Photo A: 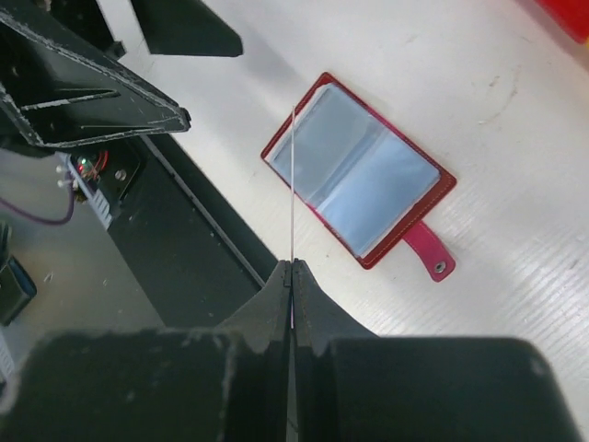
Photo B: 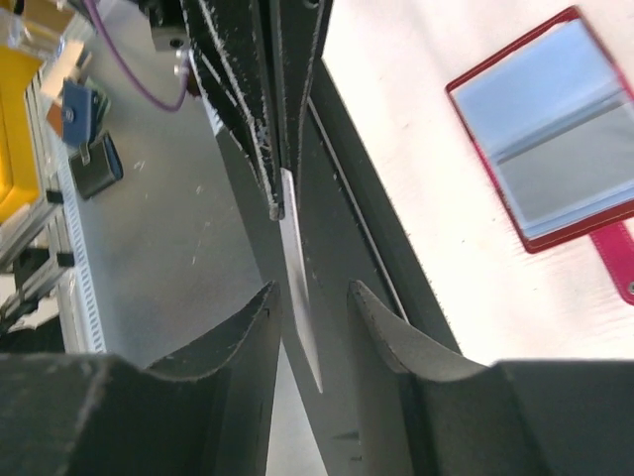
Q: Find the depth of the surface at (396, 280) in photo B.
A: 13.6 inches
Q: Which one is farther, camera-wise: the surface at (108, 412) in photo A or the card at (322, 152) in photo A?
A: the card at (322, 152) in photo A
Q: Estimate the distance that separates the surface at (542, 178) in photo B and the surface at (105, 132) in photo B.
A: 23.5 inches
